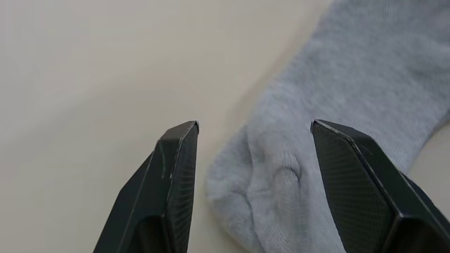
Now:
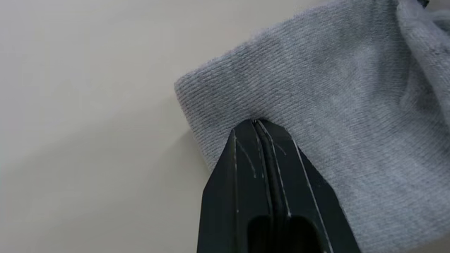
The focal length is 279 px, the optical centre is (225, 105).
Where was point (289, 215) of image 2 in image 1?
on the gripper
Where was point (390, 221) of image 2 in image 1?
out of view
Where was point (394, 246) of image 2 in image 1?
out of view
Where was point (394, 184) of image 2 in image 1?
out of view
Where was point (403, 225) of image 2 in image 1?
out of view
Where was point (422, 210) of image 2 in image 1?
out of view
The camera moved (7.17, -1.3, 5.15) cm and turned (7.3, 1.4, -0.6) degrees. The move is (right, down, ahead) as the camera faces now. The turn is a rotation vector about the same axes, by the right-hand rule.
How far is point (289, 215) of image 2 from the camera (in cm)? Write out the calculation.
In image 1: it moves with the camera, so can't triangulate
Depth ≈ 5.6 cm
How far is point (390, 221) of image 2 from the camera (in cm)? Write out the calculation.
In image 1: out of view, so can't triangulate
Depth ≈ 8.0 cm
